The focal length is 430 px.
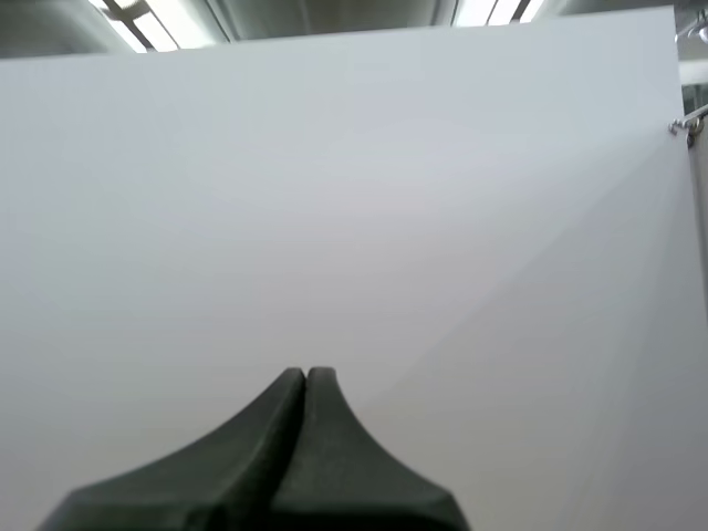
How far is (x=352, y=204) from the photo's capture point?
536 millimetres

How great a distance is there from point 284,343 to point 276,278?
82 mm

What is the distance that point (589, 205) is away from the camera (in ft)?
1.742

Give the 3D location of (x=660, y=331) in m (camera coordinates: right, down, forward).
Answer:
(0.374, 0.076, 0.522)

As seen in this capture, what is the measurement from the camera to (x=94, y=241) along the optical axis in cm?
54.6

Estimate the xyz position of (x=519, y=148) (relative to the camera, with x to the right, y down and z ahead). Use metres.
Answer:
(0.203, -0.152, 0.534)

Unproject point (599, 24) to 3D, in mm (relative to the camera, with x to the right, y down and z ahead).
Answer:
(304, -308, 532)

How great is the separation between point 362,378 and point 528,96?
1.343 feet

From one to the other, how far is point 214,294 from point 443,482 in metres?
0.365

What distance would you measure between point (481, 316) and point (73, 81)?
1.987 feet

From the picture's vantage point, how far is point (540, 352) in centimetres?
52.4

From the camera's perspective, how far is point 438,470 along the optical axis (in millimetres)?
520

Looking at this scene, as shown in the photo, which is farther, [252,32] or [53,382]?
[252,32]

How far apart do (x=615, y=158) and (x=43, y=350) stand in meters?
0.764

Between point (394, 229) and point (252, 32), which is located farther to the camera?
point (252, 32)

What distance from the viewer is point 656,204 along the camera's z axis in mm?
529

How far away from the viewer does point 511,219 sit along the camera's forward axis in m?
0.532

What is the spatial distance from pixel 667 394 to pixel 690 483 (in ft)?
0.354

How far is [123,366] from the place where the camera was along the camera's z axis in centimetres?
53.9

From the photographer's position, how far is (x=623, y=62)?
533mm
